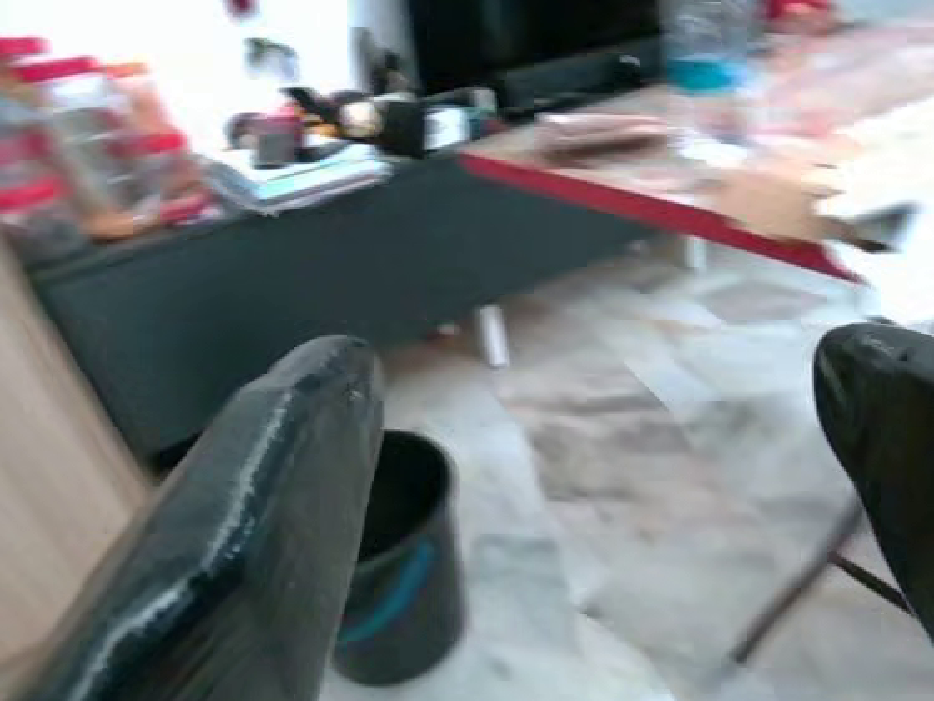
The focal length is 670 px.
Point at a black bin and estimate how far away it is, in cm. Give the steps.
Position in the image: (406, 610)
Edge pixels: (389, 682), (441, 451)
Span in the image = √((441 - 389)² + (682 - 451)²) = 237 px
Actual span ≈ 33.5 cm
Distance from the camera = focal length × actual span / span in the image = 670 × 33.5 / 237 = 94.7 cm
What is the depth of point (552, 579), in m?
1.08
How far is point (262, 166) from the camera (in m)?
1.10
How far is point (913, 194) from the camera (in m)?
0.27
